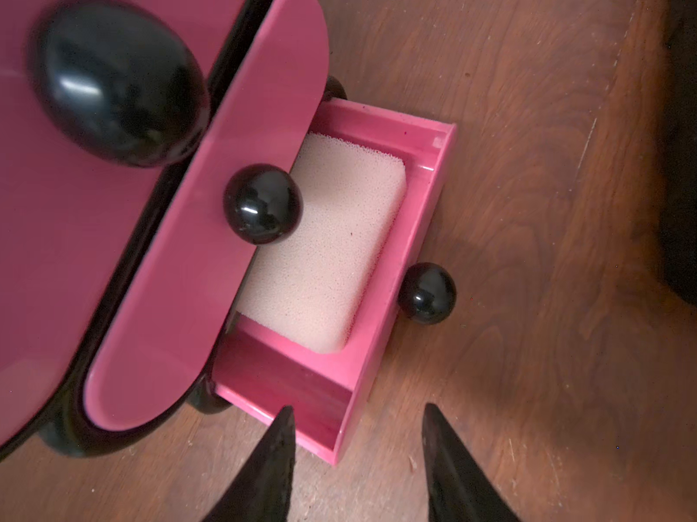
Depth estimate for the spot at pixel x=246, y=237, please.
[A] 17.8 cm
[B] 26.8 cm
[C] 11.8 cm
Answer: C
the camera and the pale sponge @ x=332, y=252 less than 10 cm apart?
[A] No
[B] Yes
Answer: A
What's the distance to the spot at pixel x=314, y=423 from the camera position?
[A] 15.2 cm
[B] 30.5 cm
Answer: A
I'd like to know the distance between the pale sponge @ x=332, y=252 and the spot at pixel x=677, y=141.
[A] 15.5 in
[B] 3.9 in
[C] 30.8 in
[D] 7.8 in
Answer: D
